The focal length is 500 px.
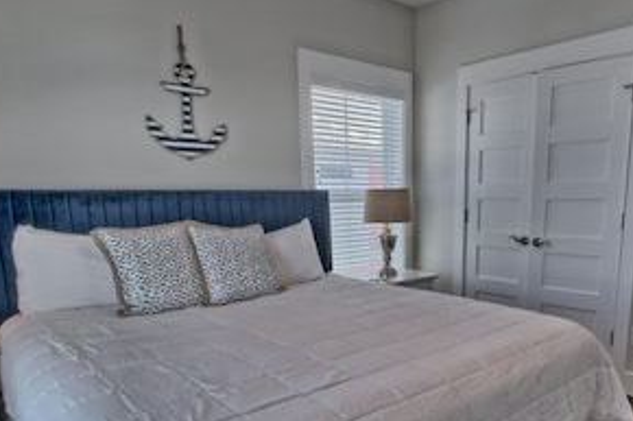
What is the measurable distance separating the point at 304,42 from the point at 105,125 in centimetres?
144

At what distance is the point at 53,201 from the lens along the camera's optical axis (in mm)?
2772

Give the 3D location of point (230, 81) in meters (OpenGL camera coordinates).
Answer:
(-0.48, 0.74, -3.39)

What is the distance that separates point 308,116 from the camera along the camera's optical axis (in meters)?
3.70

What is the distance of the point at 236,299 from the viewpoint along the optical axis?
2612 mm

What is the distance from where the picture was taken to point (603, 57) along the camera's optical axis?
3035mm

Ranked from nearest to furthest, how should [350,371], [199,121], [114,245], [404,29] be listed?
[350,371] < [114,245] < [199,121] < [404,29]

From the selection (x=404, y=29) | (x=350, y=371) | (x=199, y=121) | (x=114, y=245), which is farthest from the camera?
(x=404, y=29)

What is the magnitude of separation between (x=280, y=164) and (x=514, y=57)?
1.75 meters

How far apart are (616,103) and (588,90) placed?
0.21 metres

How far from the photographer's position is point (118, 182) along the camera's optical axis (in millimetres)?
3019

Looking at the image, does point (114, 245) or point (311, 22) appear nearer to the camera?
point (114, 245)

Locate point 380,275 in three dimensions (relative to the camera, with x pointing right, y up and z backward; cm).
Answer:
(50, -50, -363)

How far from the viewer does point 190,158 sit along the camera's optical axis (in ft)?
10.7

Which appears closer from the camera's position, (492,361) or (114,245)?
(492,361)

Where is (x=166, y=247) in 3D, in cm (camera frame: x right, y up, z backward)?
(-70, -21, -260)

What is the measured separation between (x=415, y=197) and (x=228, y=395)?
3256mm

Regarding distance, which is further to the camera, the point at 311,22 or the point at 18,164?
the point at 311,22

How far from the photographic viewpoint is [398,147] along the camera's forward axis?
14.0 ft

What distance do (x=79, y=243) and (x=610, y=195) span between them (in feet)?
9.76

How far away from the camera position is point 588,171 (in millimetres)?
3090

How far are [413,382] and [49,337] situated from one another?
143 centimetres

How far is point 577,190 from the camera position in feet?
10.3
